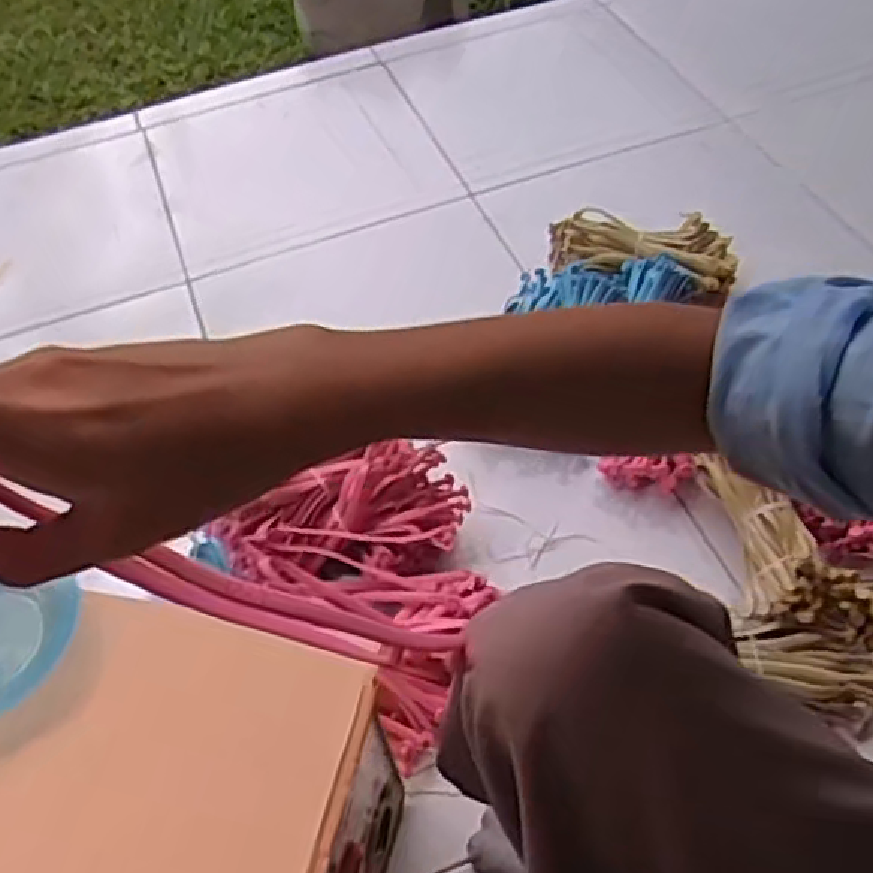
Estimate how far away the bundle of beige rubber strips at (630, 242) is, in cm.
110.7
